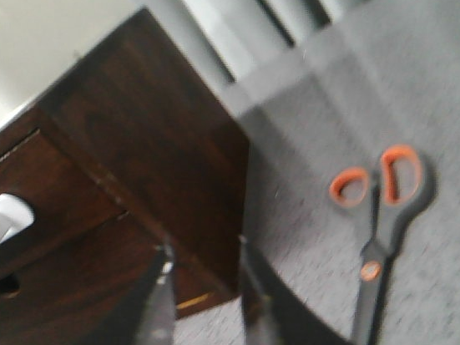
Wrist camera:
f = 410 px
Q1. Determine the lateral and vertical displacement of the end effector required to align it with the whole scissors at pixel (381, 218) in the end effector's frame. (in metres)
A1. 0.119 metres right, 0.057 metres down

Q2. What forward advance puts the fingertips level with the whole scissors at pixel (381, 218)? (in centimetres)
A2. 14.4 centimetres

